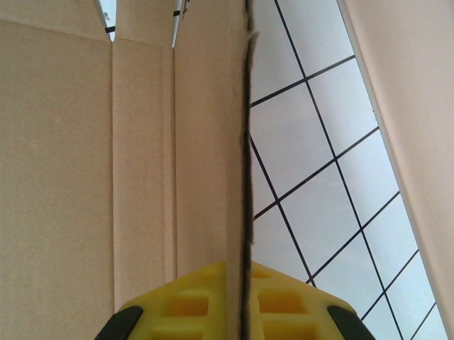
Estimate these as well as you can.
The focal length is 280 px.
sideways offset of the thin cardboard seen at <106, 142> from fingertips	left by 9.4 centimeters
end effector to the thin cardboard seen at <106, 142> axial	13.2 centimeters
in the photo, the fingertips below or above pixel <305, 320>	above
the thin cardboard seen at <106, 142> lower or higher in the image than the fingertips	higher
